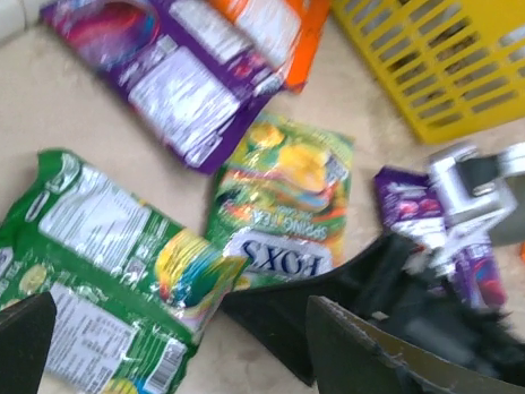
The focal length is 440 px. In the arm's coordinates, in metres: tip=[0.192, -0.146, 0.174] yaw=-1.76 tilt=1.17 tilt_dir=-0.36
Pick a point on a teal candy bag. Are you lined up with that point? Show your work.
Teal candy bag: pixel (136, 284)
Going straight down, the gripper lands at: (98, 334)
Error right in the picture ≈ 0.021 m
Error up in the picture ≈ 0.032 m
Picture right, in the arm's axes = (cos(yaw), sin(yaw)) = (cos(-1.76), sin(-1.76)) = (-0.188, -0.982)
Picture up, in the arm's axes = (-sin(yaw), cos(yaw)) = (0.982, -0.188)
Move = error right × picture right + error up × picture up = 0.021 × (-0.188, -0.982) + 0.032 × (0.982, -0.188) = (0.027, -0.027) m
Target = tip + move = (0.192, -0.146) + (0.027, -0.027) = (0.219, -0.173) m
Distance to move = √(0.027² + (-0.027)²) = 0.038 m
Lined up (within 0.02 m)? 0.038 ≥ 0.02, so no
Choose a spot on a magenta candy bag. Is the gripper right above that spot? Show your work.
Magenta candy bag: pixel (181, 66)
Going straight down, the gripper lands at: (98, 334)
Error right in the picture ≈ 0.043 m
Error up in the picture ≈ 0.192 m
Picture right, in the arm's axes = (cos(yaw), sin(yaw)) = (cos(-1.76), sin(-1.76)) = (-0.188, -0.982)
Picture up, in the arm's axes = (-sin(yaw), cos(yaw)) = (0.982, -0.188)
Move = error right × picture right + error up × picture up = 0.043 × (-0.188, -0.982) + 0.192 × (0.982, -0.188) = (0.180, -0.078) m
Target = tip + move = (0.192, -0.146) + (0.180, -0.078) = (0.372, -0.224) m
Distance to move = √(0.180² + (-0.078)²) = 0.196 m
Lined up (within 0.02 m)? 0.196 ≥ 0.02, so no
